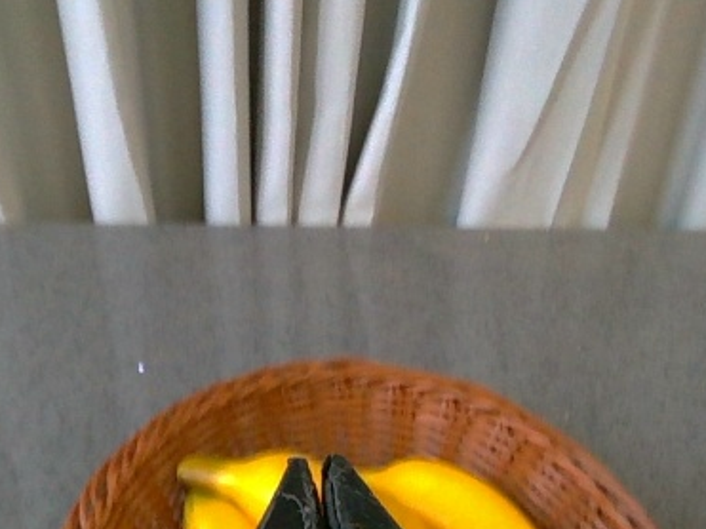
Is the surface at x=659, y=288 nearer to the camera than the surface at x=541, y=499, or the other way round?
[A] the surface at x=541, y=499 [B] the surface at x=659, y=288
[A]
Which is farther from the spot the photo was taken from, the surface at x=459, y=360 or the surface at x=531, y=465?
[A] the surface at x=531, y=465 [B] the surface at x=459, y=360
[B]
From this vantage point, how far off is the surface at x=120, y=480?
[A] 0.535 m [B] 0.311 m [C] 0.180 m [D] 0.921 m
[B]
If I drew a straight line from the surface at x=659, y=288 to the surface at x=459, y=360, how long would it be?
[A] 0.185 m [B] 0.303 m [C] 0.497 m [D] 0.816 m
[A]
